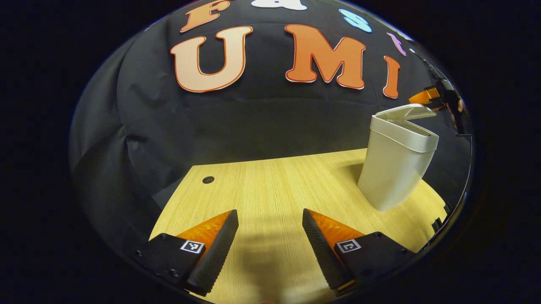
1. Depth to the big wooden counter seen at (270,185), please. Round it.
The range from the camera to the big wooden counter seen at (270,185) is 0.48 metres.
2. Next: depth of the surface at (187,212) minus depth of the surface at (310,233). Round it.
The surface at (187,212) sits deeper in the scene than the surface at (310,233), by 0.26 metres.
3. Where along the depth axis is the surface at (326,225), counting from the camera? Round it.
The image puts the surface at (326,225) at a depth of 0.10 metres.
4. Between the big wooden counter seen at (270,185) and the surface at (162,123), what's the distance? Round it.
The real-world distance between the big wooden counter seen at (270,185) and the surface at (162,123) is approximately 0.53 metres.
